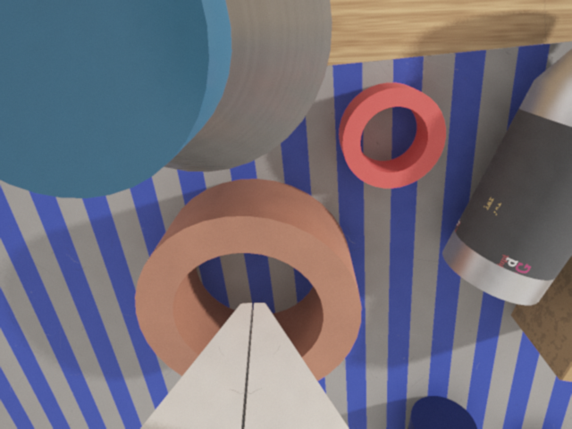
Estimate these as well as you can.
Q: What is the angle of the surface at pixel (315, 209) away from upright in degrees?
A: about 0°
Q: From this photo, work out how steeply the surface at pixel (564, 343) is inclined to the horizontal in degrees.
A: about 90°
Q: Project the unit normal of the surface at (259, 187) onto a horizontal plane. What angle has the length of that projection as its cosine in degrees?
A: about 0°
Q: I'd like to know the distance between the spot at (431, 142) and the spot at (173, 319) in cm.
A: about 15.4 centimeters
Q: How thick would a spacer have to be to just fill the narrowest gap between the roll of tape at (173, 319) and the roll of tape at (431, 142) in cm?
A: about 2.8 centimeters
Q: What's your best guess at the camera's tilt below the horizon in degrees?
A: about 65°
